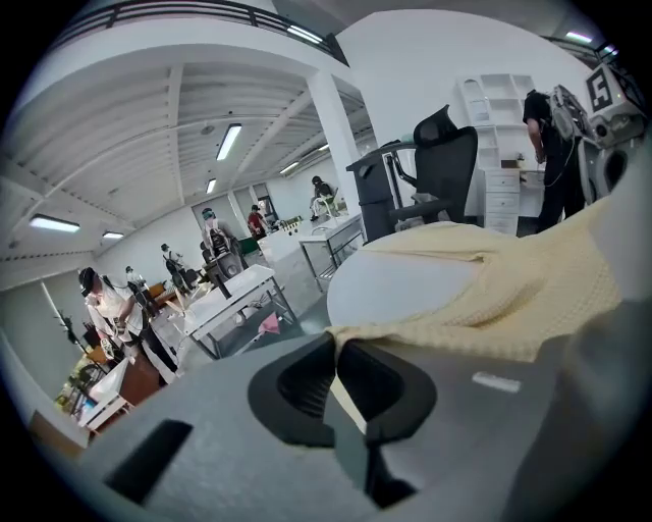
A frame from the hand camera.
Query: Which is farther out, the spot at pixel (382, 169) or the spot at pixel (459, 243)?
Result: the spot at pixel (382, 169)
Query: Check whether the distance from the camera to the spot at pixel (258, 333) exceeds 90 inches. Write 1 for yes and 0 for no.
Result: 0
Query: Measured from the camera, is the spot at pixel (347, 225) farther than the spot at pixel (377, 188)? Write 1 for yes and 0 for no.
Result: 1
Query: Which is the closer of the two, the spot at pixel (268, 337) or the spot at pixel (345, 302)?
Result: the spot at pixel (345, 302)
